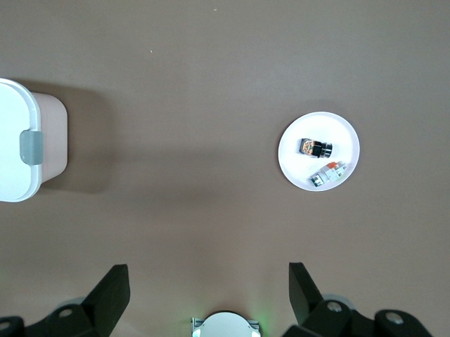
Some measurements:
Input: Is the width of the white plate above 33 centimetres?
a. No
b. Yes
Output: a.
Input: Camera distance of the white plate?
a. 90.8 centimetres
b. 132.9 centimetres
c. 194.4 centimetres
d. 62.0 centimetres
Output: d.
